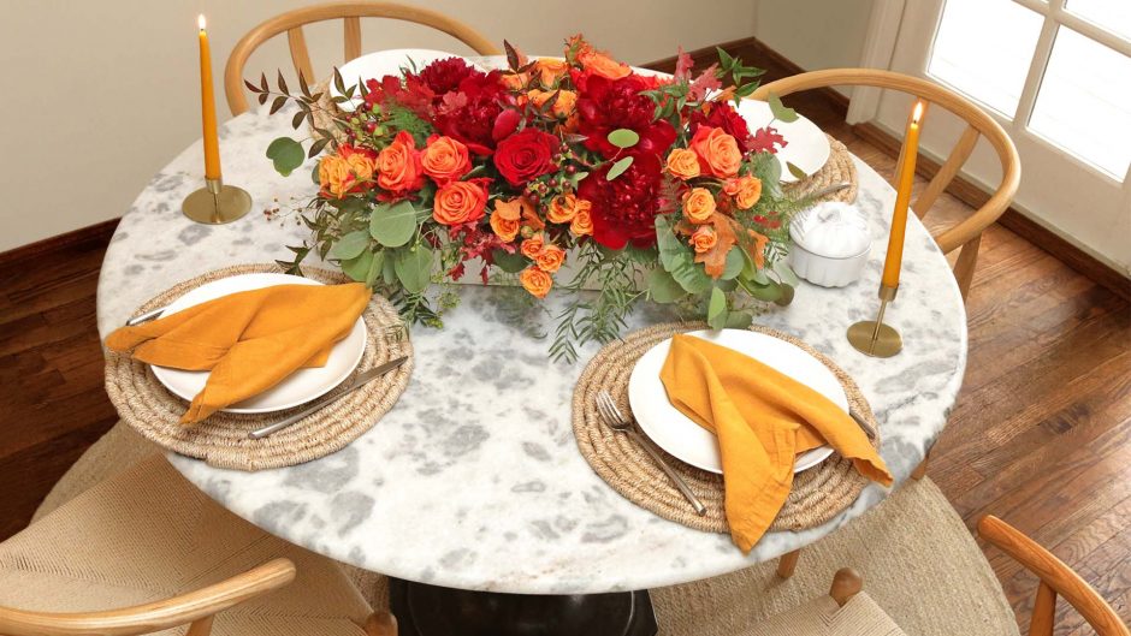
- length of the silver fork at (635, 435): 0.6 ft
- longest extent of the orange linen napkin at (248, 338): 1.1 ft
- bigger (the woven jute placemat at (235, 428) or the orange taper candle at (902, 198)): the woven jute placemat
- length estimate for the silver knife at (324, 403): 0.7 ft
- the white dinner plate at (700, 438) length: 0.8 ft
